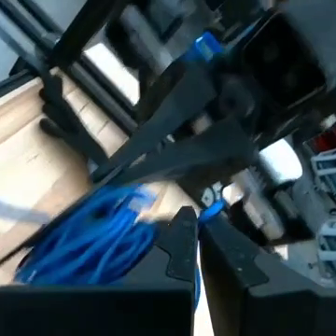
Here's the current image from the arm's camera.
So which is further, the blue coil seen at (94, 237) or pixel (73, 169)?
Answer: pixel (73, 169)
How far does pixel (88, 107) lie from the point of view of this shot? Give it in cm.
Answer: 56.4
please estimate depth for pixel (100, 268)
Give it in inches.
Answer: 3.7
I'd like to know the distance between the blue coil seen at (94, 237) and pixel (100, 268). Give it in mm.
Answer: 10
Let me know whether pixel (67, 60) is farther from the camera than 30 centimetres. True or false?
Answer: true
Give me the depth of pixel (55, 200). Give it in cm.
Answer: 42.6
